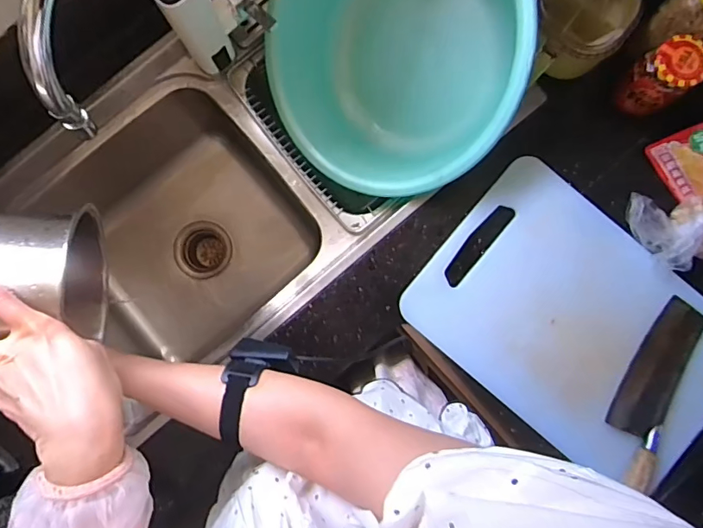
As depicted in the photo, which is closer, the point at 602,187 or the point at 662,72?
the point at 662,72

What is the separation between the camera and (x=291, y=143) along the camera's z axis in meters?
0.741

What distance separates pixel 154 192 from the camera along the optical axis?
36.66 inches

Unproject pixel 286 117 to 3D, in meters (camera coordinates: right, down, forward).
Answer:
(-0.100, -0.224, 0.739)

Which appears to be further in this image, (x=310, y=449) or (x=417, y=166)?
(x=417, y=166)

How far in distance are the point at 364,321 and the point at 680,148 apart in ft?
1.655

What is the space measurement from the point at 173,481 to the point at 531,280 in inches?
22.84

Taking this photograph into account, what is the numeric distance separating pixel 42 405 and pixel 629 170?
29.30 inches

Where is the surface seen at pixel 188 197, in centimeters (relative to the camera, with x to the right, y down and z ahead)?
(-31.4, -12.9, 93.1)

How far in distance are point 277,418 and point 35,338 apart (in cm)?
20.1

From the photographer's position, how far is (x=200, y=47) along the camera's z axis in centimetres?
64.6

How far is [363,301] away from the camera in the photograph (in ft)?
2.244

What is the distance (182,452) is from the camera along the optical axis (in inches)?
27.14

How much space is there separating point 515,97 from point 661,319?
38.5 centimetres

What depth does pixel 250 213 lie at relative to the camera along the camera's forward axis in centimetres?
91.3

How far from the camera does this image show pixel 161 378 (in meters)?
0.460

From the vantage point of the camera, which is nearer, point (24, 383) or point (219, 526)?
point (24, 383)

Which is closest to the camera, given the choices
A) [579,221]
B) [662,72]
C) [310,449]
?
[310,449]

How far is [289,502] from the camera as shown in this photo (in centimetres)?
38.9

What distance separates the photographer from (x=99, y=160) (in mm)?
889

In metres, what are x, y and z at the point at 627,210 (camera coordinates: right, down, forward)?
(0.392, -0.076, 0.682)

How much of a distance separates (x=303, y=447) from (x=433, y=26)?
0.607m

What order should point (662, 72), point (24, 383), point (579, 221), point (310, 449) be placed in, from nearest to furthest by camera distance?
point (24, 383) → point (310, 449) → point (662, 72) → point (579, 221)
